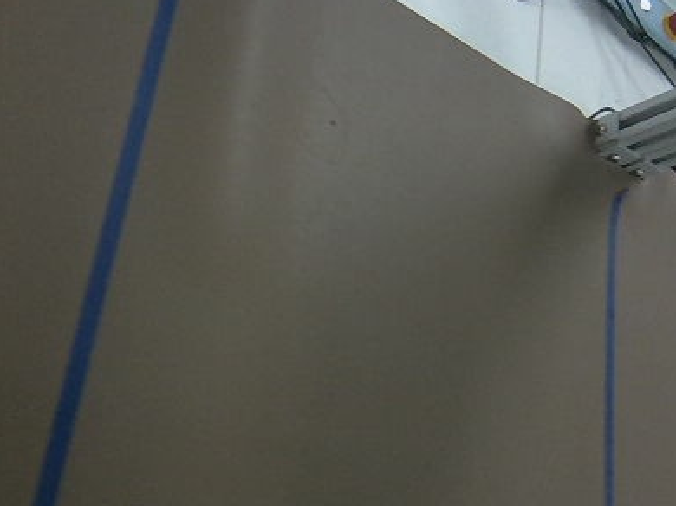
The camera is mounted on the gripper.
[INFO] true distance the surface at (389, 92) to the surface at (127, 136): 19.3 centimetres
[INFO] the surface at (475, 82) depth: 60.2 centimetres
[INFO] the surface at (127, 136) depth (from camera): 43.2 centimetres
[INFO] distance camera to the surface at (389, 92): 54.9 centimetres
